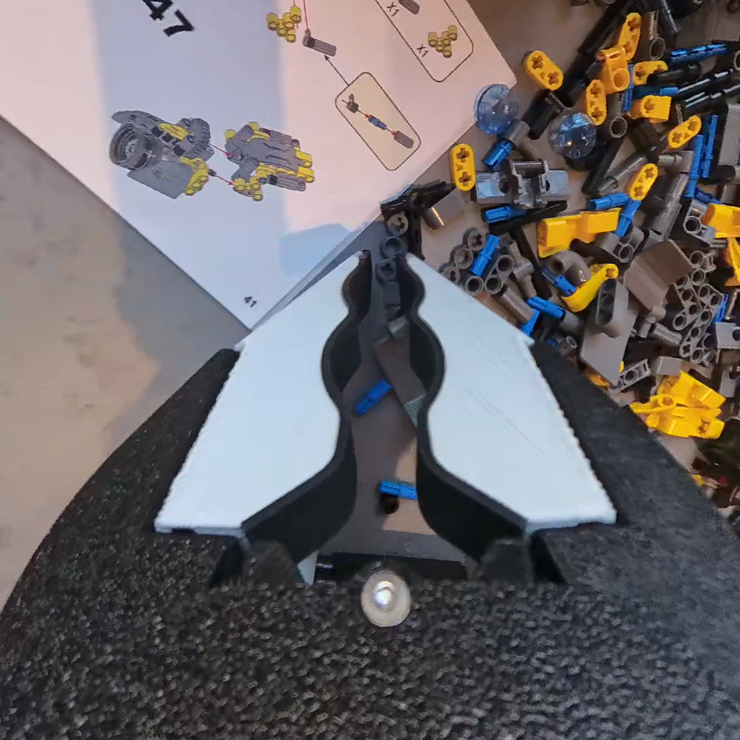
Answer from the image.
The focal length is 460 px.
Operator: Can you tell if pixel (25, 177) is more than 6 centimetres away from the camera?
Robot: Yes
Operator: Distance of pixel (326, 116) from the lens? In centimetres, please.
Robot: 14 centimetres
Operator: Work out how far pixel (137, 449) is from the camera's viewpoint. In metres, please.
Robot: 0.08 metres
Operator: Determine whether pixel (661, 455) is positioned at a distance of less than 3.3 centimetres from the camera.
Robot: No
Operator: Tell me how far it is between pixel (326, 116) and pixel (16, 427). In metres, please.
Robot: 0.14 metres
